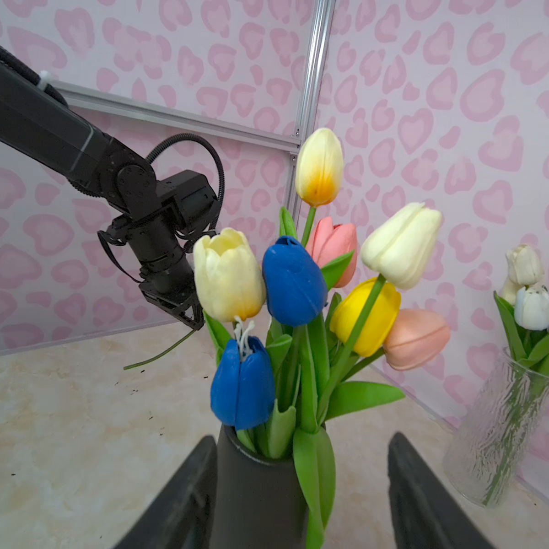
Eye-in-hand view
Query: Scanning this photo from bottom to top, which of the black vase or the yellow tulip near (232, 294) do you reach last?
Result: The yellow tulip.
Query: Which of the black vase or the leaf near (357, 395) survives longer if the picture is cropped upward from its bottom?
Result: The leaf.
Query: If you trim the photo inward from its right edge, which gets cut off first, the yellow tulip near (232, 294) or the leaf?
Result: The leaf.
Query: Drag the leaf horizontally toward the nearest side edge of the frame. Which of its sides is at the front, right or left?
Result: Right.
